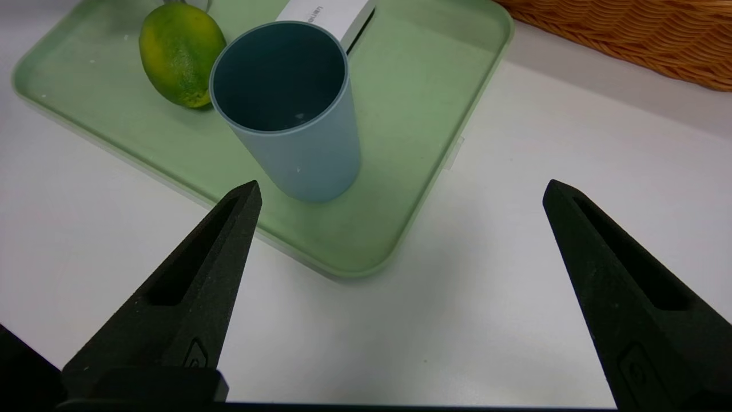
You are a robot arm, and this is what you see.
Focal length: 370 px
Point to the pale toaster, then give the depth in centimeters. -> I can't see the pale toaster here.
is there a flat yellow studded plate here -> no
